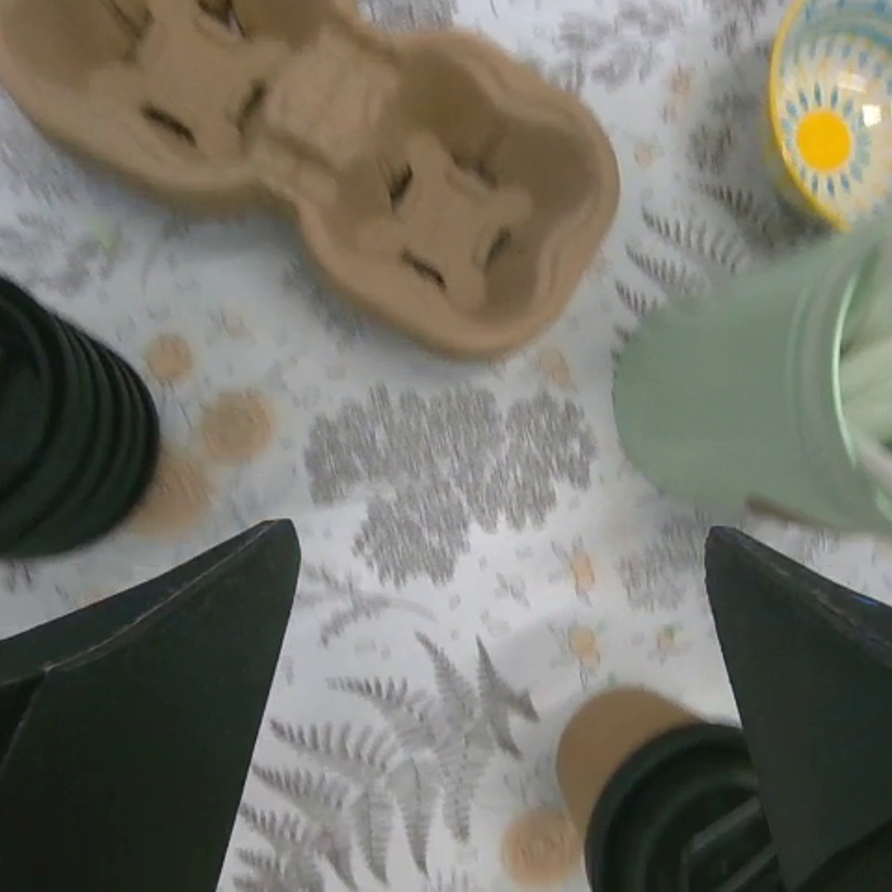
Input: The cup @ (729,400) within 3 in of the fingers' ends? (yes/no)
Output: No.
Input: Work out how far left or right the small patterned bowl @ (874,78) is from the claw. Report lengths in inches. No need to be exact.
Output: Right: 7 in.
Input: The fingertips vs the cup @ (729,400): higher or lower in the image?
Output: Lower.
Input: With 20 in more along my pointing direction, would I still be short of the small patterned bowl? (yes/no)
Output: No.
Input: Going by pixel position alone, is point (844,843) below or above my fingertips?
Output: Below.
